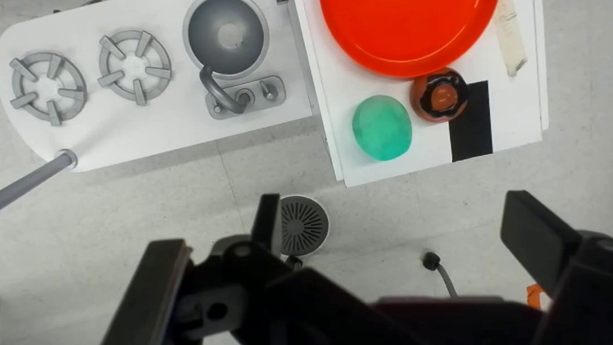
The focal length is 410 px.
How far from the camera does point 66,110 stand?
0.806m

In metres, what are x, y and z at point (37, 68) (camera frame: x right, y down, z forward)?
(-0.500, -0.194, 0.776)

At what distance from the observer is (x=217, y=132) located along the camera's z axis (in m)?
0.838

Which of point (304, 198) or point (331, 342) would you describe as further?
point (304, 198)

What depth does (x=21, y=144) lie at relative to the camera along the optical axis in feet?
4.180

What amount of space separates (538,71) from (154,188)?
1.170 metres

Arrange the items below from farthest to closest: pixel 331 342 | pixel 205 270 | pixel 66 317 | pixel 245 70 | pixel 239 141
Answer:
pixel 66 317
pixel 239 141
pixel 245 70
pixel 205 270
pixel 331 342

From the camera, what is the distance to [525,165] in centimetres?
137.4

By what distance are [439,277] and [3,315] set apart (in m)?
1.536

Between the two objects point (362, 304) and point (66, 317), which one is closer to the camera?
point (362, 304)

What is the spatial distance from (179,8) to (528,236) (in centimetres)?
76.5

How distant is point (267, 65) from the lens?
0.801m

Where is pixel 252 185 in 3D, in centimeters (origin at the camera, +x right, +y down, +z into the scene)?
(-17.4, 4.2, 134.9)

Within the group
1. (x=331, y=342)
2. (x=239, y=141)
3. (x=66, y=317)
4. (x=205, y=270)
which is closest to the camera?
(x=331, y=342)

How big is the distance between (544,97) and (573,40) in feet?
3.338

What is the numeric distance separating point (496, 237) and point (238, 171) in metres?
0.938

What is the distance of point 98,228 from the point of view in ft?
4.505

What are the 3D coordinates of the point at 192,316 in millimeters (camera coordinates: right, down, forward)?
(-30, 38, 110)

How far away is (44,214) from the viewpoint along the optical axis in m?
1.348

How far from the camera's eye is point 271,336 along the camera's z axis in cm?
9.8

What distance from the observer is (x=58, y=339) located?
1509mm

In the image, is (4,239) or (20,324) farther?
(20,324)

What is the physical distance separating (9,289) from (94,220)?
400 mm
